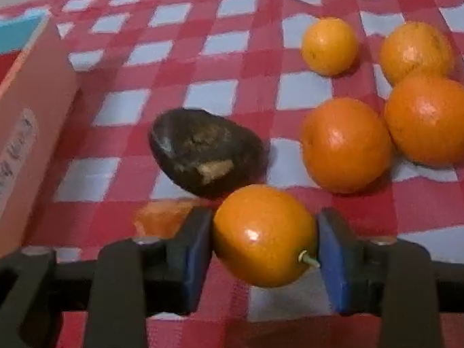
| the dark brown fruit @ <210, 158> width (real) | 0.051 meters. |
